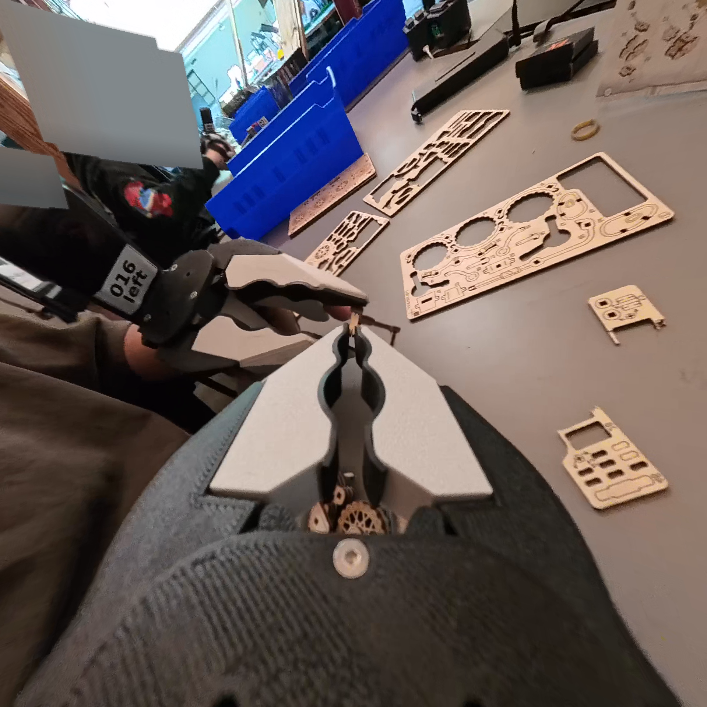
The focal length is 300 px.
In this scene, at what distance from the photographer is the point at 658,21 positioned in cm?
20.1

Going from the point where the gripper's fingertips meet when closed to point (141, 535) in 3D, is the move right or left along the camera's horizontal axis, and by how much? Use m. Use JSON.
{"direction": "left", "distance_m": 0.040}

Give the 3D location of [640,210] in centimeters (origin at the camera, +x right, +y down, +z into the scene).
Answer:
(17.6, -8.8, 18.2)

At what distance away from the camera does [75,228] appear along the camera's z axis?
0.508ft

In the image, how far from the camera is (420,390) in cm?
9.3

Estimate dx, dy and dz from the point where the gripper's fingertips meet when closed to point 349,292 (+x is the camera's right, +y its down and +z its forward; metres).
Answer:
(-0.002, -0.017, 0.002)

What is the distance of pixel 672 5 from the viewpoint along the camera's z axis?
0.634 ft

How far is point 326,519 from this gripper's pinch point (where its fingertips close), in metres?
0.106

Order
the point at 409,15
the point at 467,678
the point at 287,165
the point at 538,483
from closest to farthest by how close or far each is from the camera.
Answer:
the point at 467,678, the point at 538,483, the point at 287,165, the point at 409,15

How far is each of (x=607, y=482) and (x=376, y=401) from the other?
111mm

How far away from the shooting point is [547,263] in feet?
0.652

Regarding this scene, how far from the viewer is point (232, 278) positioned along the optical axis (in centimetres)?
18.7

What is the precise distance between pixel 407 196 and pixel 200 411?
1.349 ft

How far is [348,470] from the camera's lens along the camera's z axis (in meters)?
0.205

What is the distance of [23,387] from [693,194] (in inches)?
18.79

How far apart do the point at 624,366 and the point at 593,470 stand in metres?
0.056

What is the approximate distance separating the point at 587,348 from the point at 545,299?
43 mm

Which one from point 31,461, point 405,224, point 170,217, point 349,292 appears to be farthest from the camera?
point 170,217

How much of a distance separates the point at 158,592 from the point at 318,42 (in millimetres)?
4647

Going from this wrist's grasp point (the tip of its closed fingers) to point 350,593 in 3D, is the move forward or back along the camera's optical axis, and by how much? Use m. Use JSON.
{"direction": "back", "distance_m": 0.107}

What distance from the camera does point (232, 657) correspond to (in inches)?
1.57

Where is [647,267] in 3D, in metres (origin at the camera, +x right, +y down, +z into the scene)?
(0.164, -0.048, 0.166)

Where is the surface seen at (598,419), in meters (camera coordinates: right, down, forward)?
(0.116, 0.031, 0.140)

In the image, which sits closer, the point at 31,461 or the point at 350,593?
the point at 350,593

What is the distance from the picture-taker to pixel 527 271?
0.204 meters

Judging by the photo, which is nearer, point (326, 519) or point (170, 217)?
point (326, 519)

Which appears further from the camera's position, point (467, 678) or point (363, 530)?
point (363, 530)
